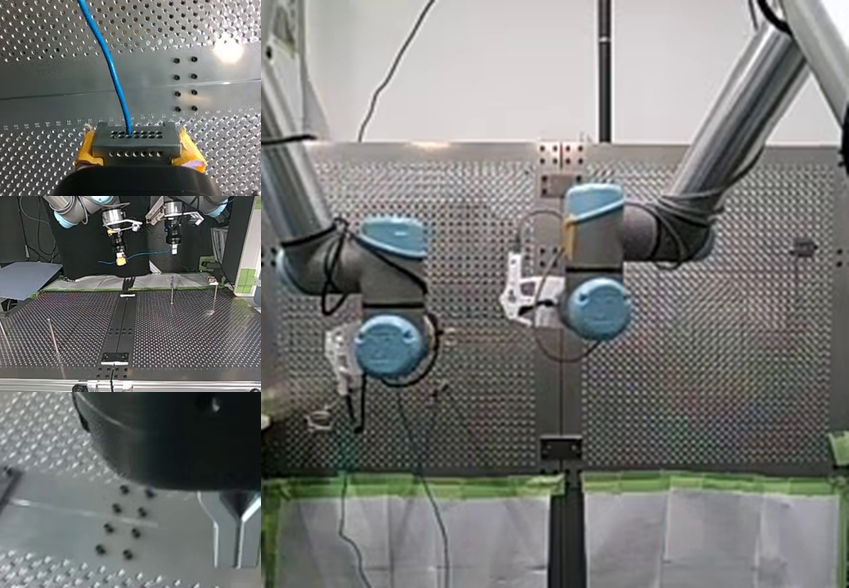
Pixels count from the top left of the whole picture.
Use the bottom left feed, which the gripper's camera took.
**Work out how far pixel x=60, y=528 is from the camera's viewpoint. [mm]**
586

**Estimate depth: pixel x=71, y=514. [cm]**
59.8

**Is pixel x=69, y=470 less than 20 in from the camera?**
No

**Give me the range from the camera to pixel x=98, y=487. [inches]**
24.5

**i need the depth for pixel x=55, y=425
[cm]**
70.6

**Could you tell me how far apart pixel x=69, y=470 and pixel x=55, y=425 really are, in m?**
0.087

